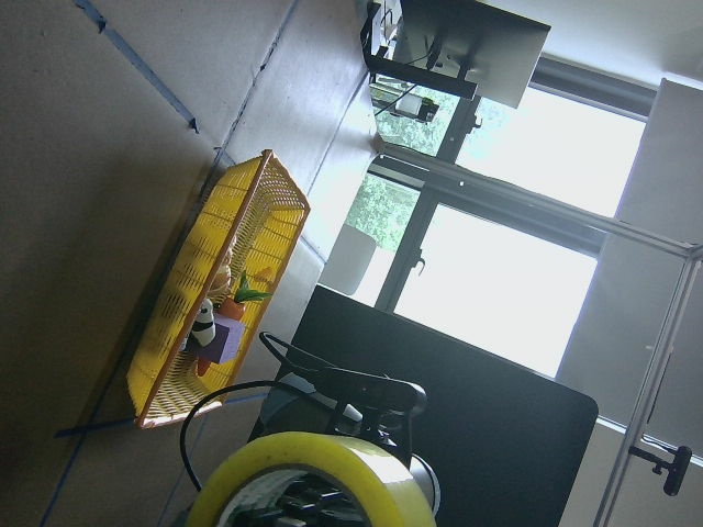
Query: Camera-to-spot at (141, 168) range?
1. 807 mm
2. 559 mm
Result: 2.
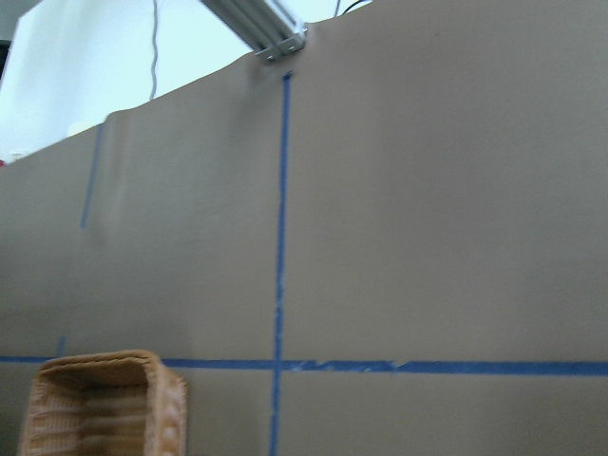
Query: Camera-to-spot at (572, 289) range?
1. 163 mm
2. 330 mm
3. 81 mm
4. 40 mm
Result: 2.
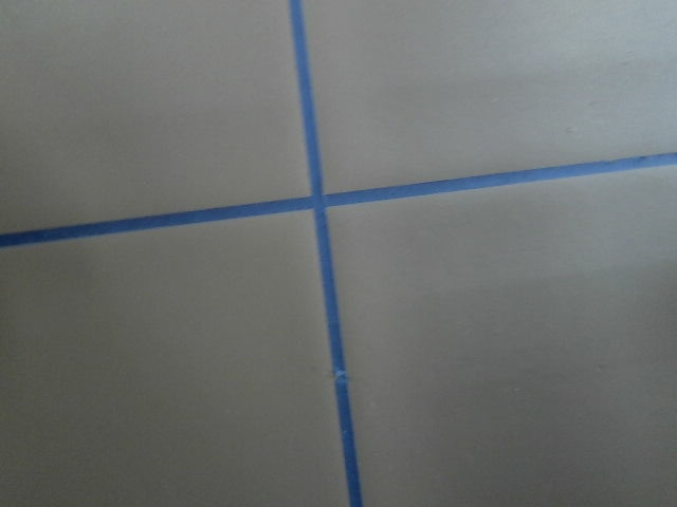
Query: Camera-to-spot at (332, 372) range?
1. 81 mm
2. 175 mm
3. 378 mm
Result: 3.
